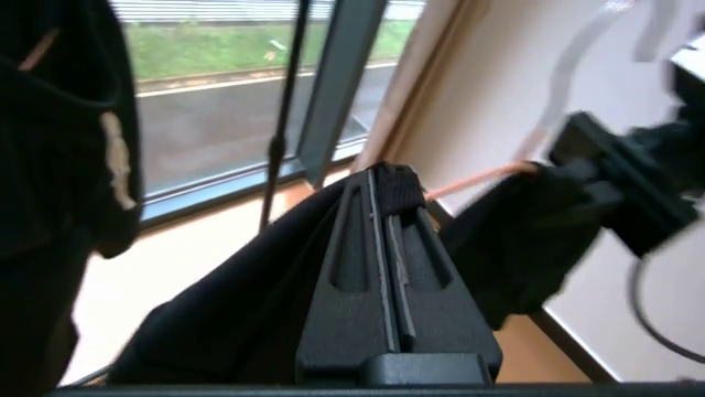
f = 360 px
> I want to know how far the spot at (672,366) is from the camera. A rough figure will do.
That's 117 centimetres.
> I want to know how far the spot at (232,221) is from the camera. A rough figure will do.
That's 143 centimetres.
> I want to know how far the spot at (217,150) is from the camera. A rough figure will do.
That's 139 centimetres.
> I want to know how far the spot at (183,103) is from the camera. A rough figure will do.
That's 117 centimetres.
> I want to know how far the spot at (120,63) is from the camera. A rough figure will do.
That's 40 centimetres.
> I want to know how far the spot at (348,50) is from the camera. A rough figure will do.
That's 124 centimetres.
